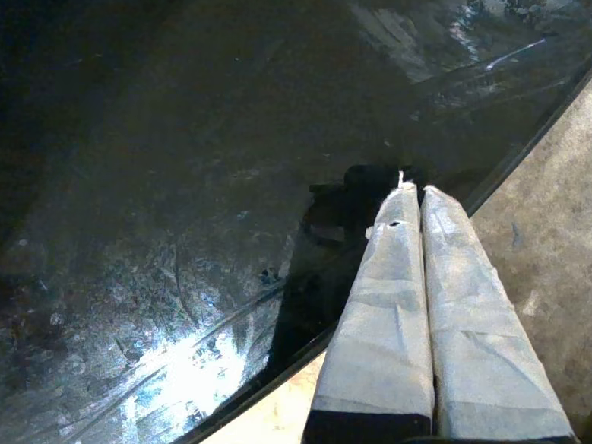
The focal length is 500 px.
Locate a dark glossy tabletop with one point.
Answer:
(112,176)

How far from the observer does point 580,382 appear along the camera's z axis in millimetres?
539

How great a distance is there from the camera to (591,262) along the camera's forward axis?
1.746ft

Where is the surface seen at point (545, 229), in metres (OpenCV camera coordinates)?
(0.293, 0.009, 0.539)

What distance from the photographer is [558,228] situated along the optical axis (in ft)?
1.761

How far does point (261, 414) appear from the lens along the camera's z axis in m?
0.591

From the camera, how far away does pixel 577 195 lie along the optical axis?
1.744 ft

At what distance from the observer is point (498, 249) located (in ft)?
1.796

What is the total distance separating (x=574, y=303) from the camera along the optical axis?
0.537 metres

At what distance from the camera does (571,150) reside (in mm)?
530
